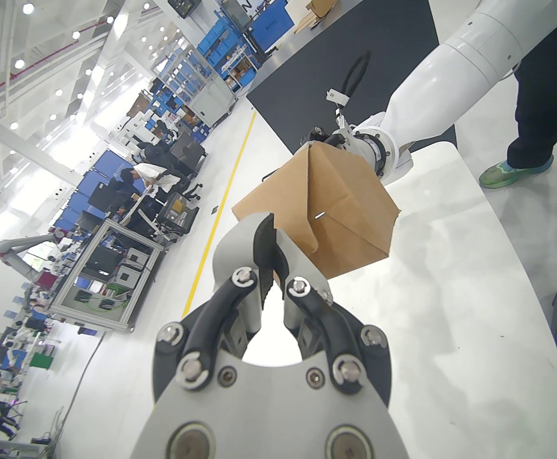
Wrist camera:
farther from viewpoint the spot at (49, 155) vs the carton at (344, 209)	The spot at (49, 155).
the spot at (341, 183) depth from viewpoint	124mm.
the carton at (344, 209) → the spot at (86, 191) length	6167mm.
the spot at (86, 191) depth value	4511mm.
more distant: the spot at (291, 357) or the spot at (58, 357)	The spot at (58, 357).
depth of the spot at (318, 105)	918mm.
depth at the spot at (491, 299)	270mm.
